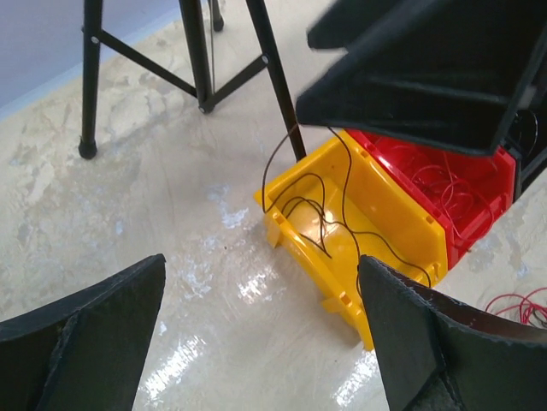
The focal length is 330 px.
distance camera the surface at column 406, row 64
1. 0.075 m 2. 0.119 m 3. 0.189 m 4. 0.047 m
2.
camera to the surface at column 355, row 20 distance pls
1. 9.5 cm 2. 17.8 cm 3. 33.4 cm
2.
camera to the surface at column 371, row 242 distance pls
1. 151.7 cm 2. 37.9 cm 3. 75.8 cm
2.
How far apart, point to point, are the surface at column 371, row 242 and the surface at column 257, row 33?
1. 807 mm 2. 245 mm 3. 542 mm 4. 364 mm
2.
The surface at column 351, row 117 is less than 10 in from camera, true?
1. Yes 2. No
1.
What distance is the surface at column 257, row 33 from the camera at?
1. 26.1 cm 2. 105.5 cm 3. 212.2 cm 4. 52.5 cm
1.
